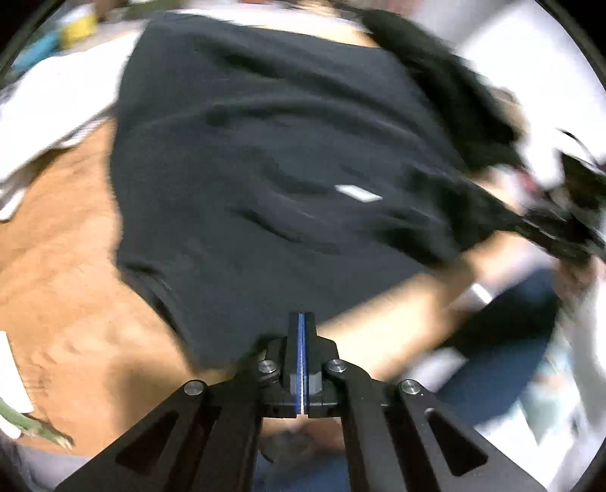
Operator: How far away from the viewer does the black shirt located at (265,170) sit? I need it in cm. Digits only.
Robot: 18.1
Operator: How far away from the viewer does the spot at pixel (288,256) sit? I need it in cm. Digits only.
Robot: 17.5
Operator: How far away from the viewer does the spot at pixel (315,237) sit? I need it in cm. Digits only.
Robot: 18.0
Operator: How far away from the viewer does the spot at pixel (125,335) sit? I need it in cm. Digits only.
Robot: 13.3
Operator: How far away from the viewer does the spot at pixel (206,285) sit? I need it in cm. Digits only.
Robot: 15.8
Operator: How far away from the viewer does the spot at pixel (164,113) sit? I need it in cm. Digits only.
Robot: 16.6
